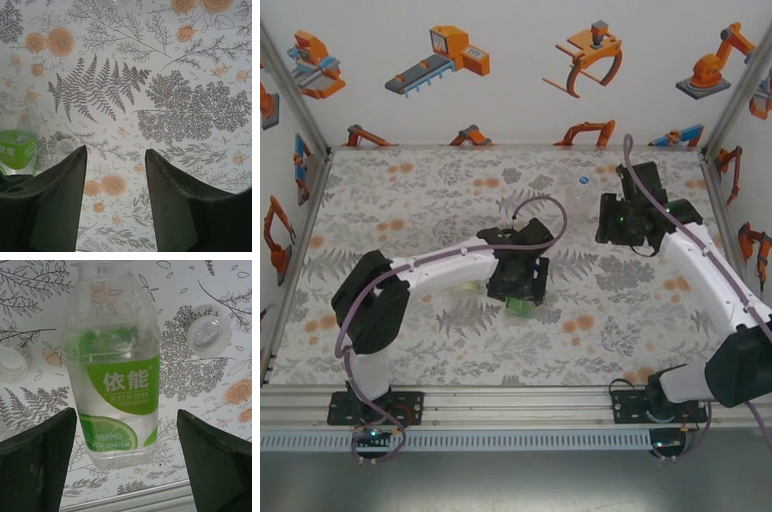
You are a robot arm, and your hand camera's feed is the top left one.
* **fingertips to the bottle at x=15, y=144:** 0.206 metres
